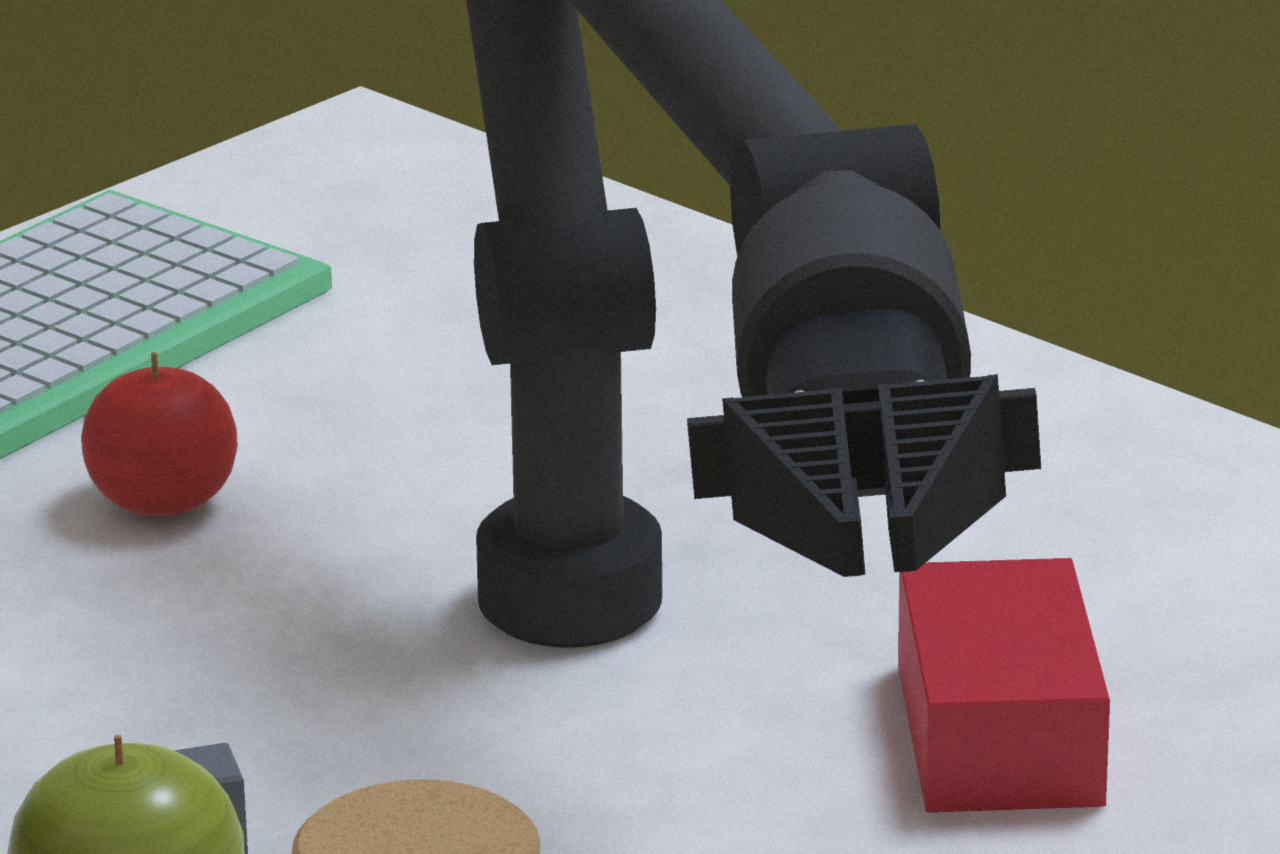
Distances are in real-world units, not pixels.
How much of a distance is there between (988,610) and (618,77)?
100.31 inches

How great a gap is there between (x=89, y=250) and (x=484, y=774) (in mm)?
443

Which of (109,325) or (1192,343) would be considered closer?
(109,325)

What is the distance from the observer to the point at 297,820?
65.20 inches

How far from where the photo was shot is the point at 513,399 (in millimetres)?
1744

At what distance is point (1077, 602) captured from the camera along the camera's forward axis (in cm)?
169.8

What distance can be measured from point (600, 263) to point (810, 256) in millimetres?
305

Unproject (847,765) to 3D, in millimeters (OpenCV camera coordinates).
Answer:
(73, 119, 1685)

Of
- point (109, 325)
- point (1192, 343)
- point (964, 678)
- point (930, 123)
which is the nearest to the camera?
point (964, 678)

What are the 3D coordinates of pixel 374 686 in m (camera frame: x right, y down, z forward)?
(-0.096, 0.094, 1.738)

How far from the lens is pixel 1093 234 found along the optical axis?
390.5 centimetres

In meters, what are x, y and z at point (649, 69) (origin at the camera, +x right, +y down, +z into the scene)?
(0.003, -0.121, 1.618)

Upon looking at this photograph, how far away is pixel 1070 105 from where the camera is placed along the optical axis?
4.144m

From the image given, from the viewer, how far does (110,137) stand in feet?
13.466

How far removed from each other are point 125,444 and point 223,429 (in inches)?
1.54

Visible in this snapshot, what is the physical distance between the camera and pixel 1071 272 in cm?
384.1

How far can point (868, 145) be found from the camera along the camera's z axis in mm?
1530

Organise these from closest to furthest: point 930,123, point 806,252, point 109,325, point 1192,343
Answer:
point 806,252 → point 109,325 → point 1192,343 → point 930,123

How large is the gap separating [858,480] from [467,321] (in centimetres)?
67.0

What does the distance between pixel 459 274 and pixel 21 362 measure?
209 millimetres

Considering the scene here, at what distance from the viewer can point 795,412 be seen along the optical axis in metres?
1.337

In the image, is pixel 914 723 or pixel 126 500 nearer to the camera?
pixel 914 723

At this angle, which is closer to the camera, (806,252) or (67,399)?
(806,252)
